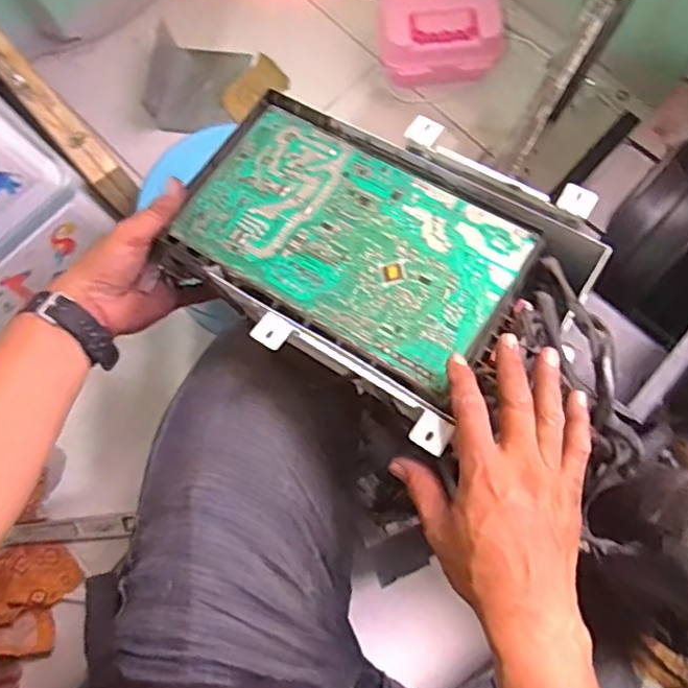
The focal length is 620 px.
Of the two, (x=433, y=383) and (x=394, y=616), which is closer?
(x=433, y=383)

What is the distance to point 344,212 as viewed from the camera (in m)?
0.515

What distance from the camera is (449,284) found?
0.478m

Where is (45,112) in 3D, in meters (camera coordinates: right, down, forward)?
(-0.365, -0.285, 0.763)

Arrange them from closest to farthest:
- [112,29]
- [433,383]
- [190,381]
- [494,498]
[494,498]
[433,383]
[190,381]
[112,29]

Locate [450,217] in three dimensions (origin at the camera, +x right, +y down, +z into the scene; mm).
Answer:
(88, -104, 498)

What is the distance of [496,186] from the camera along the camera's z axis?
19.23 inches

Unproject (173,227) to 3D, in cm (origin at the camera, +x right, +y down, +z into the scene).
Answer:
(-14.4, -10.0, 52.7)

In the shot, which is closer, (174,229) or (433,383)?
(433,383)

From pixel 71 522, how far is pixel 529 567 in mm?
680

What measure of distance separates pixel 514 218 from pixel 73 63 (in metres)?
0.848

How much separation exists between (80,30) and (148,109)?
173mm

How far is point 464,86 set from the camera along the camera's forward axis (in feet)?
3.007

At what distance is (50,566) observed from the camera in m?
0.826

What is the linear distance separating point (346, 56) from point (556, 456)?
817 millimetres

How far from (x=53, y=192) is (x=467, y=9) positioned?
60.9 centimetres

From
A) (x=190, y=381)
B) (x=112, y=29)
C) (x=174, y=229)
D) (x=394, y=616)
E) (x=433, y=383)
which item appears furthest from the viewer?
(x=112, y=29)

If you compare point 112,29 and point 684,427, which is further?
point 112,29

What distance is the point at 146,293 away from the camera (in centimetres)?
53.8

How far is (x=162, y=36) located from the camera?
3.050 ft

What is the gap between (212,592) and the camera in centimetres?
48.9

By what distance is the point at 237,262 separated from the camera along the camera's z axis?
1.702ft

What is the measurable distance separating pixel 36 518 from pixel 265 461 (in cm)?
48.4
